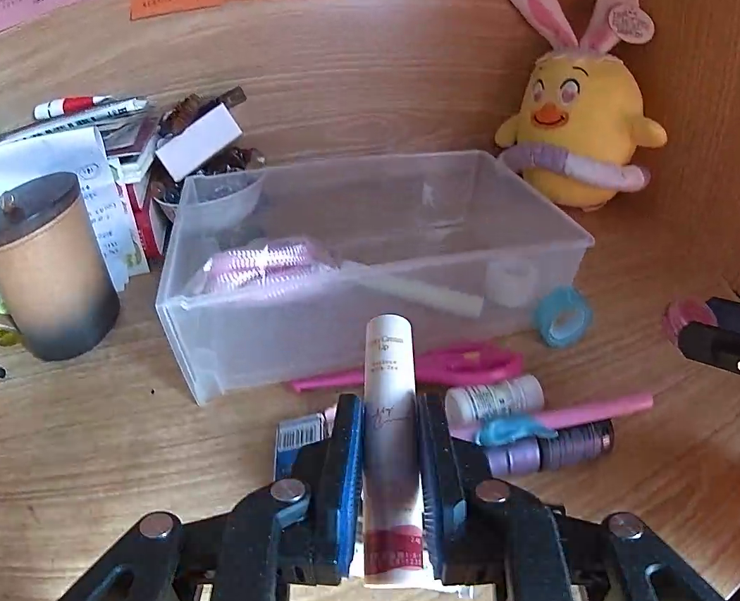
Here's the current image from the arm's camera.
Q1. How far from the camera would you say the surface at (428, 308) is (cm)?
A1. Approx. 25.9 centimeters.

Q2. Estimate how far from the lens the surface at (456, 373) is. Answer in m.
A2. Approx. 0.241 meters.

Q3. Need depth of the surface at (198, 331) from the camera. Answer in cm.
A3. Approx. 21.9 centimeters.

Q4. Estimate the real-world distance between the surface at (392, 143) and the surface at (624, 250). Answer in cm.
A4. Approx. 29.1 centimeters.

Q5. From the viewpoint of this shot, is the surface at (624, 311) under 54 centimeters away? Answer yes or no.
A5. Yes.

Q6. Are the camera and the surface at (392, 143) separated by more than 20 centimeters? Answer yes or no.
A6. Yes.

